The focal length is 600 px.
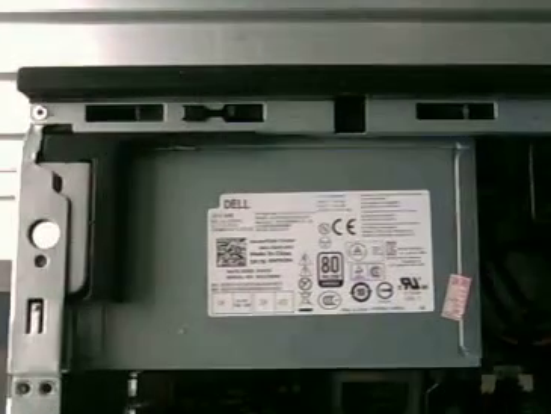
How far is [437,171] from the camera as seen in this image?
0.684 feet

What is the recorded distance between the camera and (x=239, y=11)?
39.8 cm

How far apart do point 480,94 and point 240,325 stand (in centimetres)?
11.4

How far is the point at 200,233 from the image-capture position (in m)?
0.21

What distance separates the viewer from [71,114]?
21.2 centimetres

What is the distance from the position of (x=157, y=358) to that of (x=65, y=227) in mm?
53

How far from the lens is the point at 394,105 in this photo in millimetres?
204

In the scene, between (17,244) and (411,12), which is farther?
(411,12)

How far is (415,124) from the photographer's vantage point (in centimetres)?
20.3

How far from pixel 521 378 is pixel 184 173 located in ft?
0.71

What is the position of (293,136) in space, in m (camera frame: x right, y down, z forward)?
(0.007, -0.024, 0.209)

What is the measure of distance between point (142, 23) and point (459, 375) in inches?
11.56

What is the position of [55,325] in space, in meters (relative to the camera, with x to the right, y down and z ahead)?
(-0.070, 0.038, 0.193)

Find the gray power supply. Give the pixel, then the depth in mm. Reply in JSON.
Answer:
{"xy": [296, 263], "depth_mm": 206}

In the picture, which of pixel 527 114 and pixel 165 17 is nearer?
pixel 527 114

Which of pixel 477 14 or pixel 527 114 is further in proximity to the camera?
pixel 477 14

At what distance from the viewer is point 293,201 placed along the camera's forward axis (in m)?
0.21

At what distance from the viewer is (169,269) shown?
20.9 cm
